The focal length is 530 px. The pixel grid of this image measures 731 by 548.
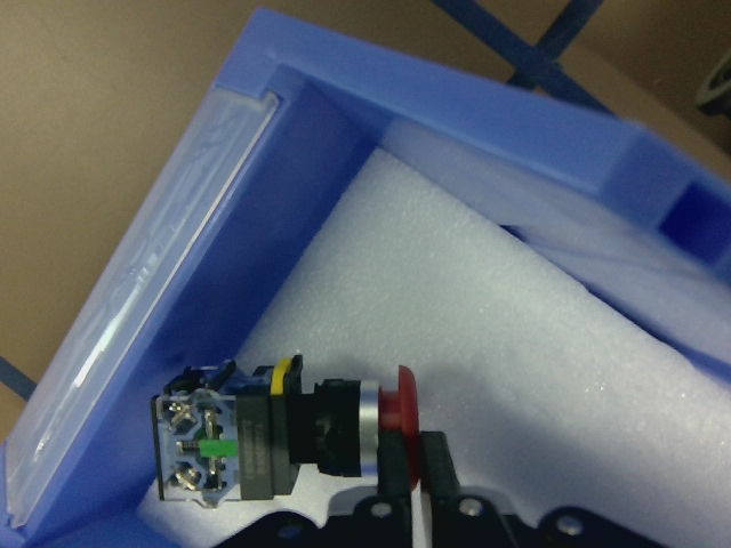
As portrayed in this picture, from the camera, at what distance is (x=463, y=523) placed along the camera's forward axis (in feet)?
0.355

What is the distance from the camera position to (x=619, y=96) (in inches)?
8.05

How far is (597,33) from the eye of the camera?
0.203 m

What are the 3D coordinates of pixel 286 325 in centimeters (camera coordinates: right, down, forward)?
(-3.0, 1.8, 19.3)

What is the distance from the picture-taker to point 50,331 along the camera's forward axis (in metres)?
0.229

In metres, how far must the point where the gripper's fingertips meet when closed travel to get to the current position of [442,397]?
0.037

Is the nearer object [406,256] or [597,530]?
[597,530]

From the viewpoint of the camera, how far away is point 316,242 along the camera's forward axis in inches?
7.50

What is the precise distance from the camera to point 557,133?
0.082 metres

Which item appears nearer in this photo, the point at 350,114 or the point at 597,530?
the point at 597,530

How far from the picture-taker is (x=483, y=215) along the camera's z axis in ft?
0.594

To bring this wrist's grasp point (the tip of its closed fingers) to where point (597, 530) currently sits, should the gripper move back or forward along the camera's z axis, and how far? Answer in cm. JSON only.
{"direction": "back", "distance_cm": 5.7}

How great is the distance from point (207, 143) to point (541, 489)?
16.5 cm

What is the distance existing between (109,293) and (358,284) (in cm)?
8.2

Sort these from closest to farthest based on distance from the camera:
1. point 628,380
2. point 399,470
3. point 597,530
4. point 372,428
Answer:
point 597,530
point 399,470
point 372,428
point 628,380

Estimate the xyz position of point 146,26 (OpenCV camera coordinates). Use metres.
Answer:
(-0.089, -0.100, 0.212)

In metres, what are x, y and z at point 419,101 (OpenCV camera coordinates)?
(0.010, -0.035, 0.105)

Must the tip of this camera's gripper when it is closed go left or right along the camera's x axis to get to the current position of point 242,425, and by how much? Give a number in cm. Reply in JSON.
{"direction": "left", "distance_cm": 4.9}

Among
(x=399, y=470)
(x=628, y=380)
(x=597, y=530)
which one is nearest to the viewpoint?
(x=597, y=530)

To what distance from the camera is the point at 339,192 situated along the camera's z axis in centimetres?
18.7

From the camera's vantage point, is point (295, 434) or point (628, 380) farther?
point (628, 380)

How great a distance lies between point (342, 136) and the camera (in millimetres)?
171

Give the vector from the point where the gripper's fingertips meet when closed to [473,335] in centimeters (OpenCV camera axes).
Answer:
(2.5, -3.6, 2.9)

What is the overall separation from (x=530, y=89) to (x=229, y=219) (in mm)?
129

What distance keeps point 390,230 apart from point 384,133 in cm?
4.6

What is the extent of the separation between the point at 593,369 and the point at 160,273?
0.148 meters

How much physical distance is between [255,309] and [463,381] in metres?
0.079
